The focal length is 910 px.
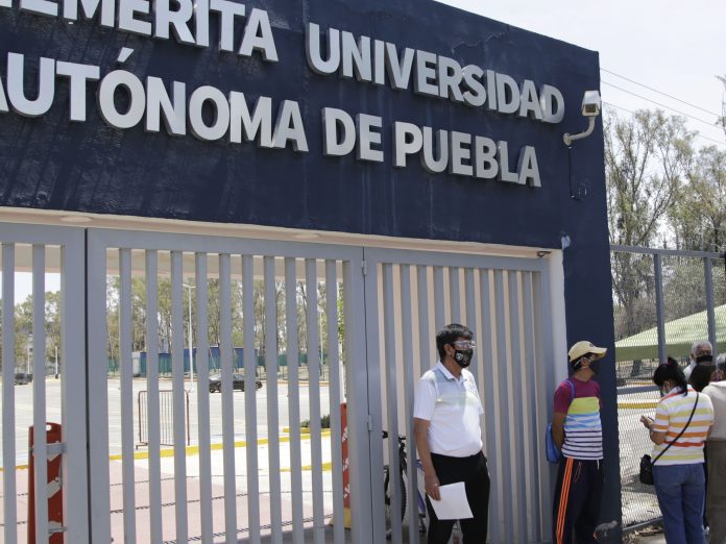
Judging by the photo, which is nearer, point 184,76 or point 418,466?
point 184,76

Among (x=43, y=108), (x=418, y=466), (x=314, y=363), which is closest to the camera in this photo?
(x=43, y=108)

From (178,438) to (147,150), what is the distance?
1.63 meters

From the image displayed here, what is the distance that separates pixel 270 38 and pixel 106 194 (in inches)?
59.2

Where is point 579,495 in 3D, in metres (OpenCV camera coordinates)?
(1.50, 1.55, 6.26)

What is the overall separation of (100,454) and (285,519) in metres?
4.89

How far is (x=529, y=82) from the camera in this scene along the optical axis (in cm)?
724

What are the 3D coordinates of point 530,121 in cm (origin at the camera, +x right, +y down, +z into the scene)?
(135, -122, 729)

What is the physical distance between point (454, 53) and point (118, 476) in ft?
29.0

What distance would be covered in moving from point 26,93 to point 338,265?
3289mm

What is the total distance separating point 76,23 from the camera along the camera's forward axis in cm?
498

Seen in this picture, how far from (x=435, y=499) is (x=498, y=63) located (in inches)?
139

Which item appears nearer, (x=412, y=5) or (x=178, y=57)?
(x=178, y=57)

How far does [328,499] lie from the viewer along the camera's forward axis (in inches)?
429

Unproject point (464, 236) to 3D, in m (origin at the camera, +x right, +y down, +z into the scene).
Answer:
(0.75, -0.26, 6.66)

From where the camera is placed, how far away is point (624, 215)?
108 feet

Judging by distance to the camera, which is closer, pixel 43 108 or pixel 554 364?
pixel 43 108

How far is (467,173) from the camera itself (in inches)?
263

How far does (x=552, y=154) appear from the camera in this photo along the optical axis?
7.38 metres

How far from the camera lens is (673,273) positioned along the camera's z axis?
8372mm

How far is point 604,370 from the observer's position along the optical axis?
24.3 ft

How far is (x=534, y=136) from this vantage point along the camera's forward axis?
7.29 meters

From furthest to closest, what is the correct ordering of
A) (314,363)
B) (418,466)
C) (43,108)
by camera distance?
(418,466)
(314,363)
(43,108)
